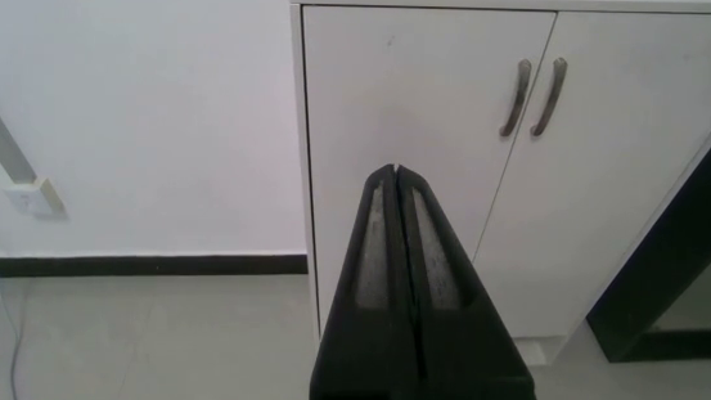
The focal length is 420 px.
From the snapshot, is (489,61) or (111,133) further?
(111,133)

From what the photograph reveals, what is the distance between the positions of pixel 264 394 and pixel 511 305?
1.573ft

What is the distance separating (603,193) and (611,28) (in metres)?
0.216

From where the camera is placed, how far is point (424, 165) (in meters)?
0.465

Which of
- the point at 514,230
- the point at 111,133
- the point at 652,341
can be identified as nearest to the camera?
the point at 514,230

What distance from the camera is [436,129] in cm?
43.4

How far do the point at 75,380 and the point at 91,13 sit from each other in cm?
65.8

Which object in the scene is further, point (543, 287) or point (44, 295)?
point (44, 295)

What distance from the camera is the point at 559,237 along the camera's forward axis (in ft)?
1.860

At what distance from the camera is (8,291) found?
914mm

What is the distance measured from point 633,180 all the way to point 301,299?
2.179 feet

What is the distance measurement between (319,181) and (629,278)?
64.4 centimetres

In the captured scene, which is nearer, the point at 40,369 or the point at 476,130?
the point at 476,130

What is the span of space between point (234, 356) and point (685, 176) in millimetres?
798

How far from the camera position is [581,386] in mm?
832

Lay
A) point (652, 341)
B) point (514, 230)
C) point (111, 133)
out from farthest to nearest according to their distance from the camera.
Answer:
point (652, 341) > point (111, 133) > point (514, 230)

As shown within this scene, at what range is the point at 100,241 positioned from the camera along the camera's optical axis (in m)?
0.873

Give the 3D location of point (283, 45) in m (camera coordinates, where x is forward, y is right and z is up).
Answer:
(0.618, -0.106, 0.227)

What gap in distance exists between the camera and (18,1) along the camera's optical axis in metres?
0.568

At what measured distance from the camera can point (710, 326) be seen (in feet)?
2.760

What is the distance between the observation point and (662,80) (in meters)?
0.410

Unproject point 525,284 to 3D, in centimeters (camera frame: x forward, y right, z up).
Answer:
(64.2, 26.0, -13.0)

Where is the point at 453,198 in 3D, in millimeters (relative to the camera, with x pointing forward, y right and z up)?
(506, 117, 2)
